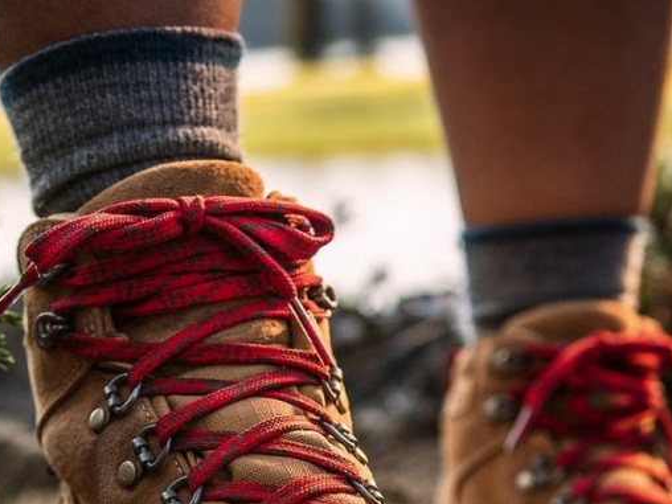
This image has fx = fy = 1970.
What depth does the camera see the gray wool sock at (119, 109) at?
22.3 in
